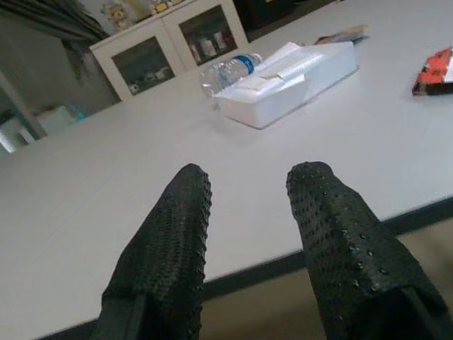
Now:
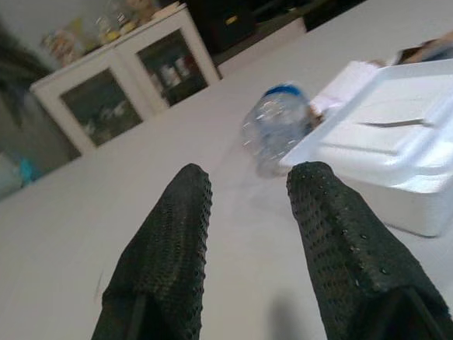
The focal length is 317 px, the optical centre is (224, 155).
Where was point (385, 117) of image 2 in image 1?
[270, 73]
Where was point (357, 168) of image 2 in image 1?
[239, 97]
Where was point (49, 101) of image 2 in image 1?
[103, 61]
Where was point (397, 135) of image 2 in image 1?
[266, 82]
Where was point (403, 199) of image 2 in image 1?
[249, 111]
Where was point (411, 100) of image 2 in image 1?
[289, 65]
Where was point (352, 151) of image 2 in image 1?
[244, 90]
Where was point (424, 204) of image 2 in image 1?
[257, 113]
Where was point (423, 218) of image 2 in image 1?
[258, 121]
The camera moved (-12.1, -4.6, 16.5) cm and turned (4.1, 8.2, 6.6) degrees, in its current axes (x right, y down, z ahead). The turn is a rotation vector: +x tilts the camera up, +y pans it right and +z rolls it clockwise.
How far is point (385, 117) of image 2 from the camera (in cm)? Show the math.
Match in image 1: (270, 73)
Lens distortion: small
With the camera's turn undone = (270, 73) rotated by (-4.1, -8.2, -6.6) degrees = (216, 95)
Disparity in x = 216 − 385 = -169 px
Pixels from centre = 216 − 224 = -8 px
Depth = (focal length × move right − pixels from centre × move ahead) / disparity = (317 × (-12.1) − (-8) × 16.5) / (-169) = (-3835.7 − (-132)) / (-169) = -3703.7 / (-169) = 21.9 cm
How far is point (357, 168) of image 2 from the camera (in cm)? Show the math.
Match in image 1: (239, 97)
Lens distortion: small
With the camera's turn undone = (239, 97) rotated by (-4.1, -8.2, -6.6) degrees = (188, 121)
Disparity in x = 188 − 357 = -169 px
Pixels from centre = 188 − 224 = -36 px
Depth = (focal length × move right − pixels from centre × move ahead) / disparity = (317 × (-12.1) − (-36) × 16.5) / (-169) = (-3835.7 − (-594)) / (-169) = -3241.7 / (-169) = 19.2 cm
